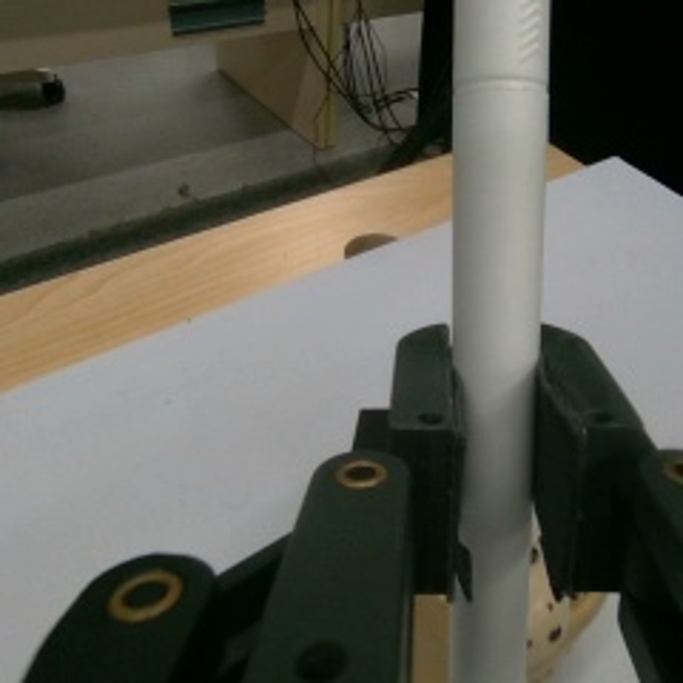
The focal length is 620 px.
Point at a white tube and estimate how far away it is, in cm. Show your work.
Pixel: (502, 35)
Opposite edges: (452, 341), (535, 341)
Apparent size = 535 - 452 = 83 px
True size: about 1.2 cm
Distance = focal length * true size / apparent size = 620 * 1.2 / 83 = 9.0 cm
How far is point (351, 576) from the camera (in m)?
0.06
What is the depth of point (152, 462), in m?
0.28
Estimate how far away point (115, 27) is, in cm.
124.0
